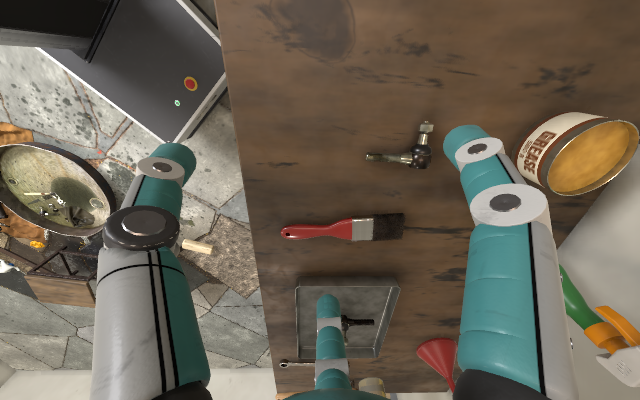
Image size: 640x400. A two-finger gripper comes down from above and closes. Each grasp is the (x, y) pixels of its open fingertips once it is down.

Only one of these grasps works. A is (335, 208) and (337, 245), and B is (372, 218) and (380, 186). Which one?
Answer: A

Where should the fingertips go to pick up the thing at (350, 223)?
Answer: [[341, 212], [341, 240]]

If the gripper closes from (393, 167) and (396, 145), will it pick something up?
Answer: Yes

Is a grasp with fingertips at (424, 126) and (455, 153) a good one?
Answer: No

